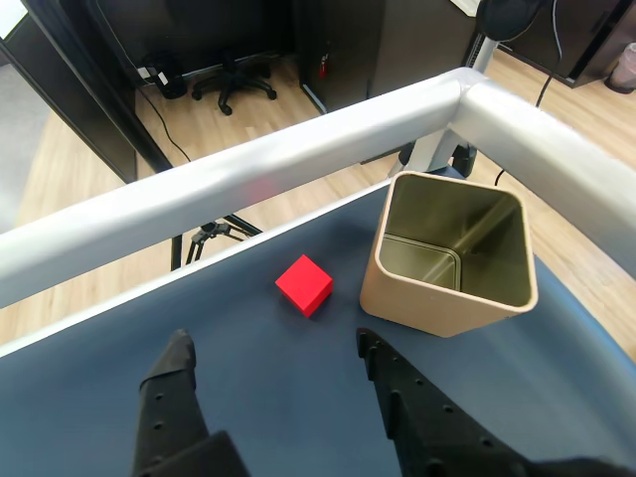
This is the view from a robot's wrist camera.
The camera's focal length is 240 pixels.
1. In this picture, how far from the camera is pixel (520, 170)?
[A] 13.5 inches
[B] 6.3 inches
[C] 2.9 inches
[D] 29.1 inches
B
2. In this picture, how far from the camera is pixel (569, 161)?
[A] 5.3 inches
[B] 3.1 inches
A
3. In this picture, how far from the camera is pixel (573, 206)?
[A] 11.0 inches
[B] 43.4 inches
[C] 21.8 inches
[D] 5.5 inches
D
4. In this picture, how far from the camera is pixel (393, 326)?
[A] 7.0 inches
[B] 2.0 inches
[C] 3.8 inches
A
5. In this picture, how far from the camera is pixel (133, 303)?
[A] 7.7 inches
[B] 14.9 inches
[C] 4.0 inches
A
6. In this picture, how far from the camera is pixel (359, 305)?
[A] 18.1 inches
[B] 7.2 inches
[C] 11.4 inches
B
